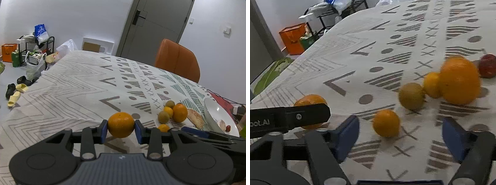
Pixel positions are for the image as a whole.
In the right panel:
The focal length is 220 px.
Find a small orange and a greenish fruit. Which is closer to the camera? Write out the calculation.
Small orange: pixel (385, 123), depth ≈ 18.7 cm
Greenish fruit: pixel (411, 96), depth ≈ 20.8 cm
Depths: 18.7 < 20.8
Closer: small orange
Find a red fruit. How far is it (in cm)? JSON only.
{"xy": [490, 65], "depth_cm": 21.3}
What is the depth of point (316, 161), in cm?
6.6
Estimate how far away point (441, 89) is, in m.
0.200
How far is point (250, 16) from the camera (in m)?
2.193
